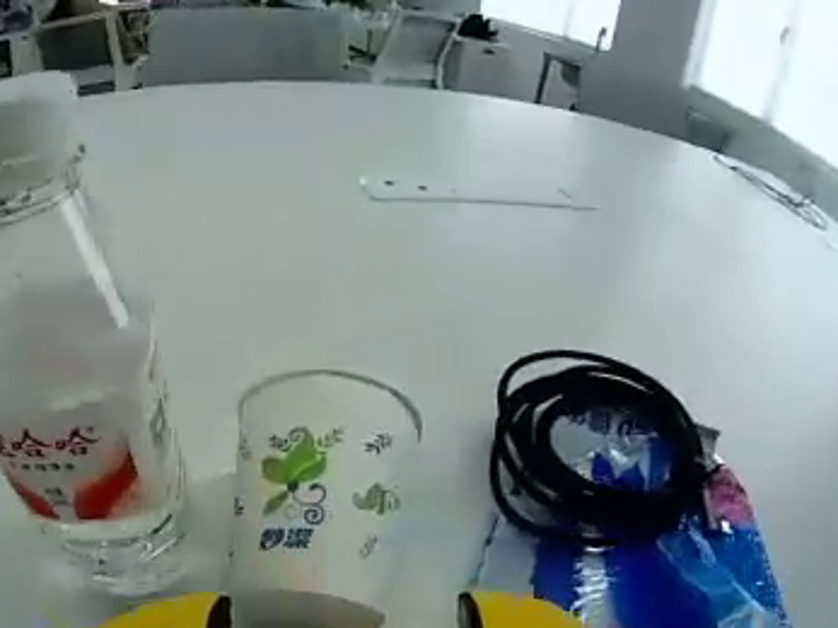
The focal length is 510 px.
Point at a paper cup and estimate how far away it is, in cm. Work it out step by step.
Position in the image: (327, 438)
Edges: (234, 483), (399, 511)
Size in pixels = sqrt((399 - 234)**2 + (511 - 483)**2) = 167 px
Actual size ~ 5.6 cm
Distance = focal length * actual size / size in pixels = 510 * 5.6 / 167 = 17.1 cm
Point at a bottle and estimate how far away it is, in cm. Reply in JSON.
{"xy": [44, 336], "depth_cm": 9.4}
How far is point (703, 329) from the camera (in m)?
0.363
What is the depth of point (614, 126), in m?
1.043
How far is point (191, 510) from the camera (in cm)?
20.6
